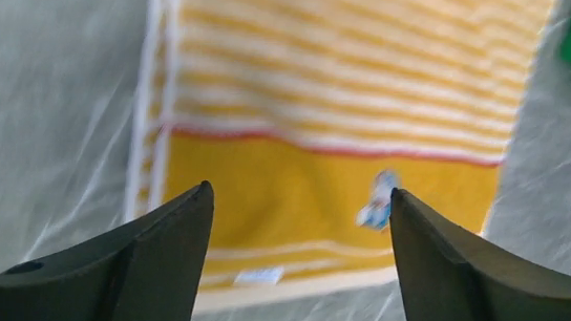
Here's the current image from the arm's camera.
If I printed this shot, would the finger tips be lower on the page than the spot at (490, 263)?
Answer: no
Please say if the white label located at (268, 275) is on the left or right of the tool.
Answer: left
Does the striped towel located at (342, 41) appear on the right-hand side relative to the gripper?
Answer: yes
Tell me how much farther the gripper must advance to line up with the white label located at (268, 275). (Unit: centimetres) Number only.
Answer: 3.1
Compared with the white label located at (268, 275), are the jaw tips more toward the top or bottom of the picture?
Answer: top
